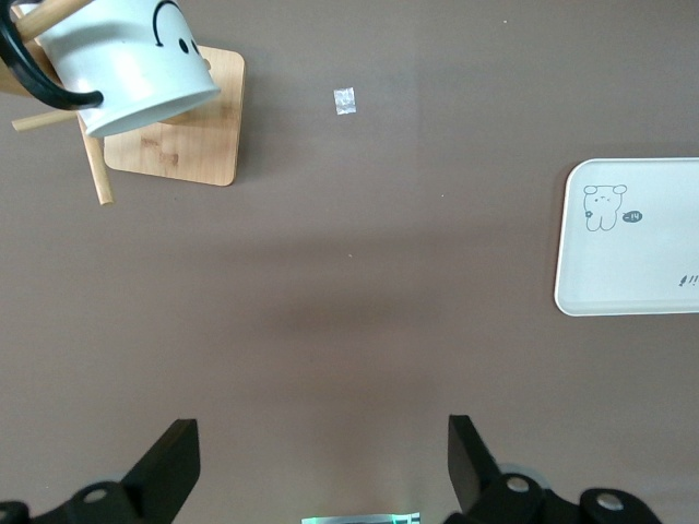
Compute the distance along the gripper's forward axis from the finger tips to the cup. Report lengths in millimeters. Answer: 102
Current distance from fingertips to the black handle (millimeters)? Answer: 235
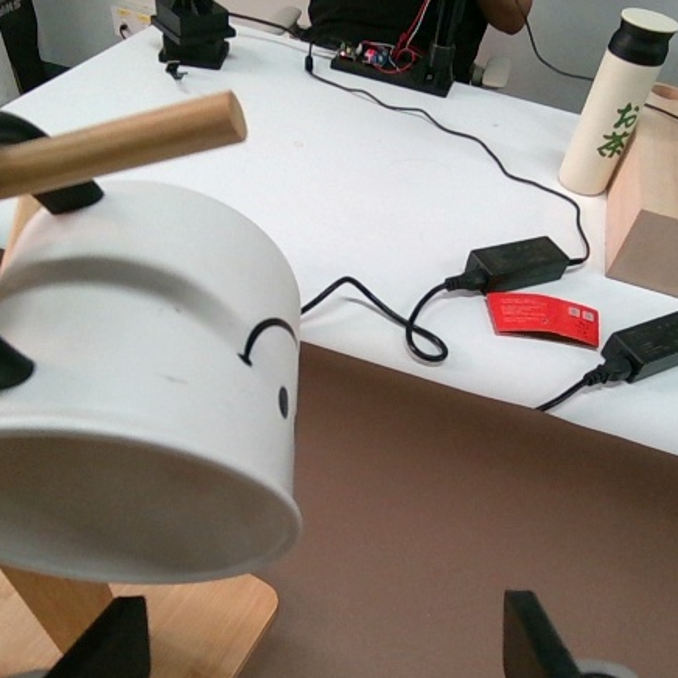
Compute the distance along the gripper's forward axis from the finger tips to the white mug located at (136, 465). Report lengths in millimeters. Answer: 13
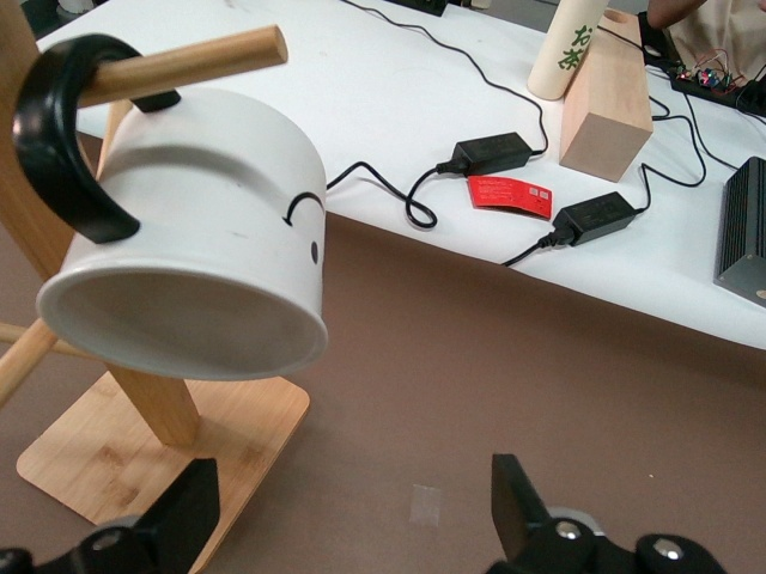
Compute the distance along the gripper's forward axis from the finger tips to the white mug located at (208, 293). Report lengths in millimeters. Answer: 26
